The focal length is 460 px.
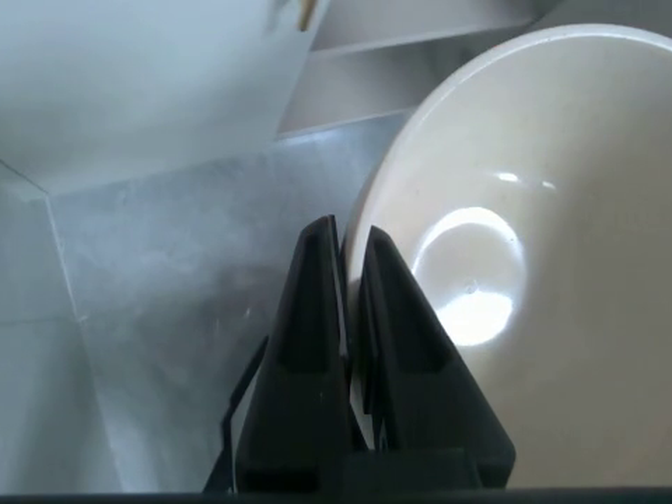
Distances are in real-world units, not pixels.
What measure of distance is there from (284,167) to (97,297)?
0.457m

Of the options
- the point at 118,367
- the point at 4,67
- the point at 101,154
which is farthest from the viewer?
the point at 118,367

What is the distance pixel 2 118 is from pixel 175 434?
61.9cm

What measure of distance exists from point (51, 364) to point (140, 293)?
0.770 ft

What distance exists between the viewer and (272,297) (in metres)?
0.940

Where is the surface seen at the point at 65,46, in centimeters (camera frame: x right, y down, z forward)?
(-25.3, -19.2, 41.3)

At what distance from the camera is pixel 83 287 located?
32.36 inches

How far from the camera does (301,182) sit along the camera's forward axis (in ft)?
3.256

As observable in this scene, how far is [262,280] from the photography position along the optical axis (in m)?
0.938

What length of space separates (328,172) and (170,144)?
0.397m

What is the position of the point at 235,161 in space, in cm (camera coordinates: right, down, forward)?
(-21.1, -18.9, 95.1)

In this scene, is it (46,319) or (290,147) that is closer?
(46,319)

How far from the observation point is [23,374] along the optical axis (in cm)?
54.7

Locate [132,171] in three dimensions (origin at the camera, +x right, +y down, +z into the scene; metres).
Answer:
(-0.348, -0.137, 0.762)

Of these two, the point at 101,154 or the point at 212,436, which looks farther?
the point at 212,436

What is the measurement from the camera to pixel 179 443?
33.35 inches

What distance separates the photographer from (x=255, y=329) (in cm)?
92.1

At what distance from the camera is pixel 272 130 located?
0.792 metres

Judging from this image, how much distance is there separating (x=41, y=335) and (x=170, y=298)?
0.263 m

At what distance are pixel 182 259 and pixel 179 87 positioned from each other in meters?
0.423

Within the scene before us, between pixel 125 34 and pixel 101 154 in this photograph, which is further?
pixel 101 154

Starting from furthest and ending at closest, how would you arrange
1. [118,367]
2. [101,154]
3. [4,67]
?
[118,367]
[101,154]
[4,67]

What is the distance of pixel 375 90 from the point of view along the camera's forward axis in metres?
0.945
